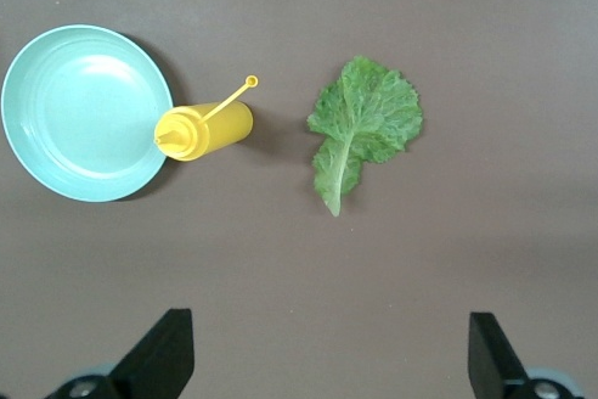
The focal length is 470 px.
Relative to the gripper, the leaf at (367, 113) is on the right.
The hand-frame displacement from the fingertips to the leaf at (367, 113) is 0.6 inches to the right, 2.4 inches up and 14.4 inches forward.
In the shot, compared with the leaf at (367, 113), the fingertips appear lower.
